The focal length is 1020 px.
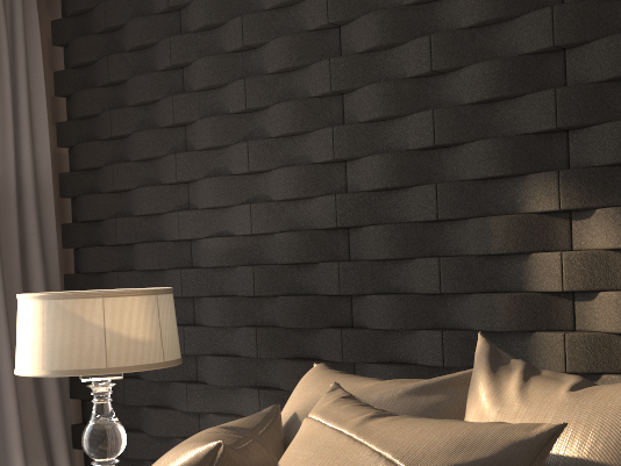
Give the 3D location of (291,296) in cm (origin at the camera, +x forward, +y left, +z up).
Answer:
(320, 6, -20)

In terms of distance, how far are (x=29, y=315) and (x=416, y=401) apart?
1.32 metres

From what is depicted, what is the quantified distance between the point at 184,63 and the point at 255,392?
3.79ft

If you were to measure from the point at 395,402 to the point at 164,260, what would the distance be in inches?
69.8

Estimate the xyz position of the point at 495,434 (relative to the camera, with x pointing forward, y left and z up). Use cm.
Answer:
(162, -30, -33)

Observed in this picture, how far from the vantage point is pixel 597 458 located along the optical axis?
1634 mm

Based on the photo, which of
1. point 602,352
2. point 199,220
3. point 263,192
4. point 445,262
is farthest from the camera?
point 199,220

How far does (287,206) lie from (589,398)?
1659 mm

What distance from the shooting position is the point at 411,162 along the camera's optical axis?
284 cm

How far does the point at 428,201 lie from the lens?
9.09ft

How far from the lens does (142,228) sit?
3864 mm

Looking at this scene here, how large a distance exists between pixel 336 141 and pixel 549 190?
780 millimetres

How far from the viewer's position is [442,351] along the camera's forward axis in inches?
107

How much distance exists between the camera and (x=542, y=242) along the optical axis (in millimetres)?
2510

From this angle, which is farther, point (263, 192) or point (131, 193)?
point (131, 193)

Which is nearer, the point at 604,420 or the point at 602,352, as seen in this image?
the point at 604,420

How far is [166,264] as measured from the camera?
12.2 feet

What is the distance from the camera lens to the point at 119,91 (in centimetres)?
400

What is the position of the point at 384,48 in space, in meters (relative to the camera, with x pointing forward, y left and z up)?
(2.93, -0.21, 0.52)

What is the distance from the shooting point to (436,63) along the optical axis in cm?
274

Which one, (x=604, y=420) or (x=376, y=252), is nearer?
(x=604, y=420)

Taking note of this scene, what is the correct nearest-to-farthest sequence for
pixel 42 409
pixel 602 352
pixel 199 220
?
pixel 602 352 → pixel 199 220 → pixel 42 409

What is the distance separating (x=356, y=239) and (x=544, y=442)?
1493 millimetres
